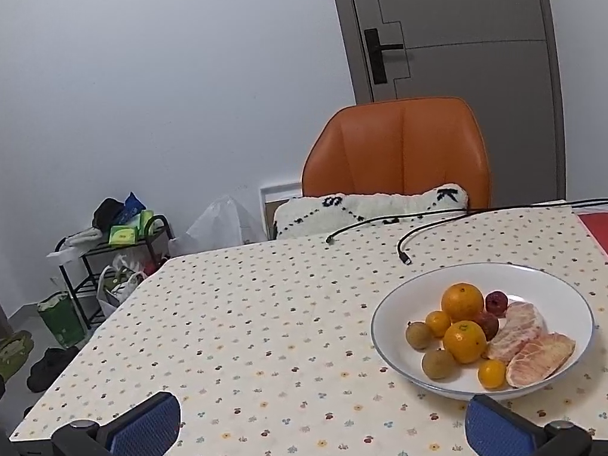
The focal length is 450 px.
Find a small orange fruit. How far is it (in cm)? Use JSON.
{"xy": [465, 342], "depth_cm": 37.2}
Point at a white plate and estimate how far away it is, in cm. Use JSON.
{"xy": [565, 309], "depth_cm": 38.8}
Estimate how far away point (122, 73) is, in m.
1.790
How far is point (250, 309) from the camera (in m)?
0.574
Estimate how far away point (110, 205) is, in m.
1.990
